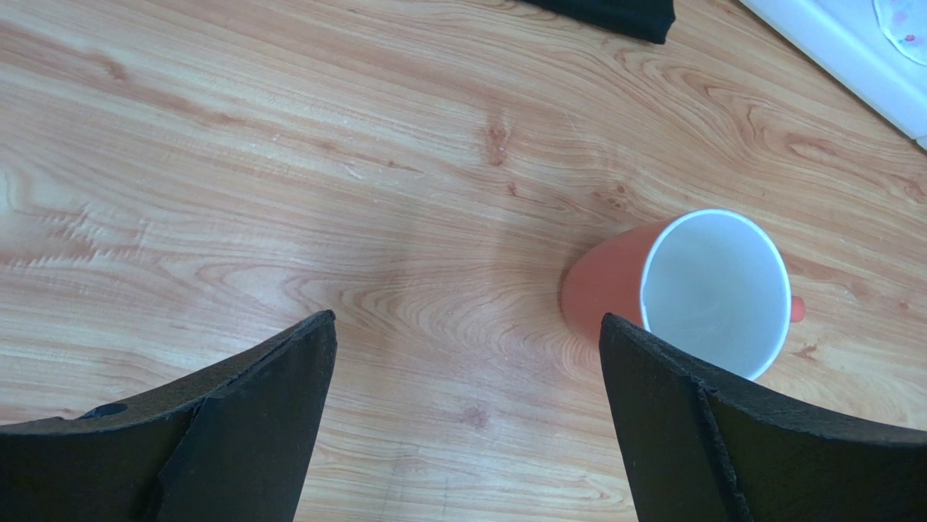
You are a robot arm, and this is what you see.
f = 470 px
L/R of the mug located at (686, 274) w.r.t. gripper: right
sideways alignment to the floral-printed white roll located at (899, 30): right 33.2 cm
the floral-printed white roll located at (899, 30) ahead of fingertips along the gripper's axis: 29.5 cm
